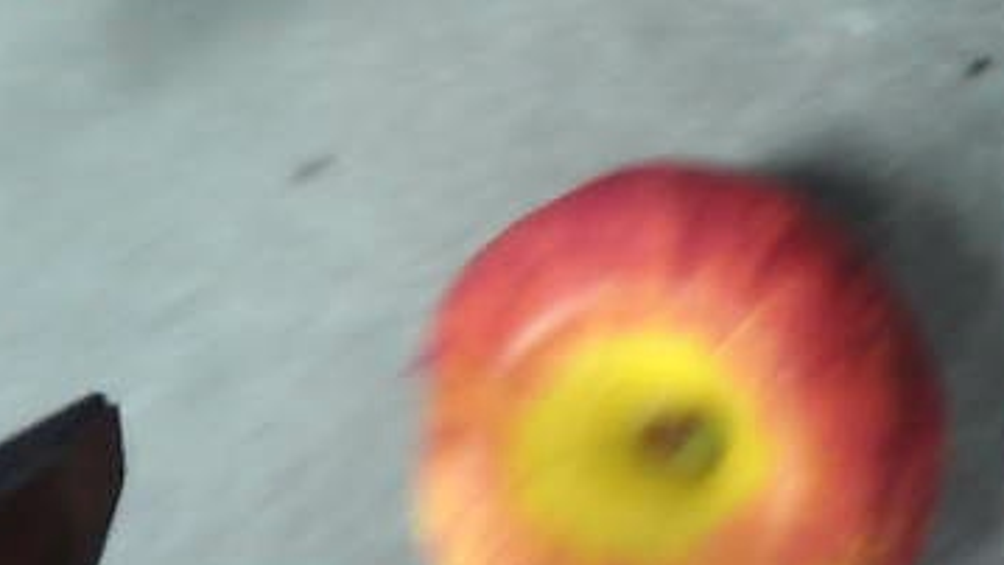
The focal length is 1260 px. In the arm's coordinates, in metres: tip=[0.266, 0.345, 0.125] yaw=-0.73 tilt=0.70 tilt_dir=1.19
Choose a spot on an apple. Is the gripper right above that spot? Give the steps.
Apple: pixel (680, 460)
Spot straight below the gripper: (656, 442)
Offset right in the picture ~ 0.003 m
Offset up in the picture ~ -0.002 m
Picture right, in the arm's axes = (cos(yaw), sin(yaw)) = (cos(-0.73), sin(-0.73)) = (0.745, -0.667)
Picture up, in the arm's axes = (-sin(yaw), cos(yaw)) = (0.667, 0.745)
Move = offset right * picture right + offset up * picture up = 0.003 * (0.745, -0.667) + (-0.002) * (0.667, 0.745) = (0.001, -0.003) m
Goal = tip + move = (0.266, 0.345) + (0.001, -0.003) = (0.267, 0.342) m
Length of the move = sqrt(0.001**2 + (-0.003)**2) = 0.003 m
Lined up (within 0.02 m)? 0.003 < 0.02, so yes
